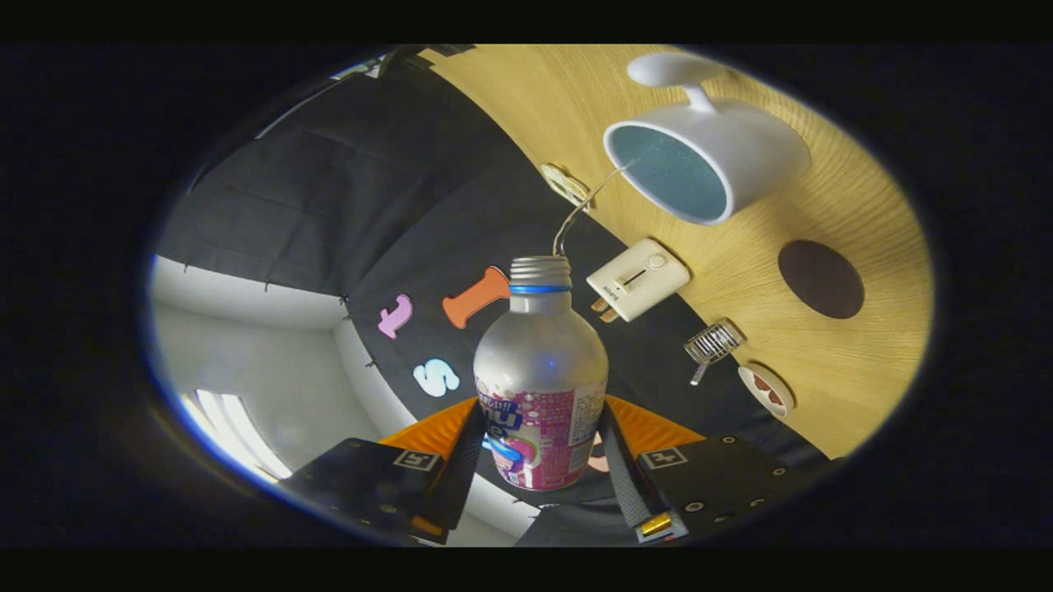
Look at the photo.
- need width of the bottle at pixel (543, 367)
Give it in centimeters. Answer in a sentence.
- From the image, the width of the bottle at pixel (543, 367) is estimated at 5.8 cm.
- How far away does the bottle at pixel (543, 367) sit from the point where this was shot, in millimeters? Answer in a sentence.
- Looking through the camera, the bottle at pixel (543, 367) is about 100 mm away.
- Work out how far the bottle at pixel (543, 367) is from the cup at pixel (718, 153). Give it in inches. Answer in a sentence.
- A straight line from the bottle at pixel (543, 367) to the cup at pixel (718, 153) would be 4.4 in long.
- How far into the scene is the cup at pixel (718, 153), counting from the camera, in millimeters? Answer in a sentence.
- From the lens, the cup at pixel (718, 153) is about 61 mm away.
